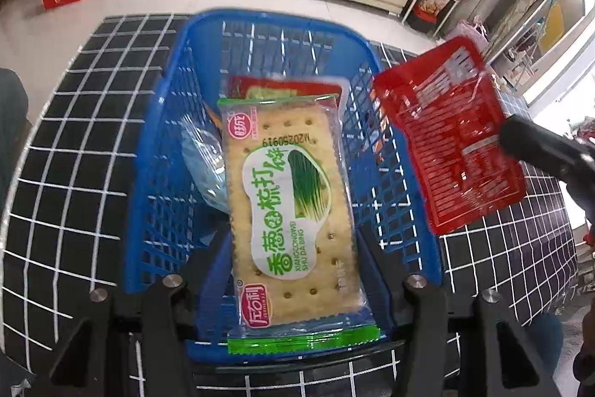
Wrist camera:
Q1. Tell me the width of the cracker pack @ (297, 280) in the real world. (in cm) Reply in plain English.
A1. Edge to edge, the cracker pack @ (297, 280) spans 5.2 cm.

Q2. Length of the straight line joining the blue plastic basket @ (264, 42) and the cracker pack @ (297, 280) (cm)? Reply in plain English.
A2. The 3D distance between the blue plastic basket @ (264, 42) and the cracker pack @ (297, 280) comes to 21.3 cm.

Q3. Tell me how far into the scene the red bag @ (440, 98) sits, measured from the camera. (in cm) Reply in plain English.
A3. From the viewpoint of this photo, the red bag @ (440, 98) is 12.6 cm away.

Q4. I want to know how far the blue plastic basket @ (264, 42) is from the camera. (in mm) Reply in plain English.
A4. From where the picture was taken, the blue plastic basket @ (264, 42) is about 234 mm away.

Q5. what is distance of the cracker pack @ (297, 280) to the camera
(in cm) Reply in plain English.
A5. From where the picture was taken, the cracker pack @ (297, 280) is about 9.9 cm away.

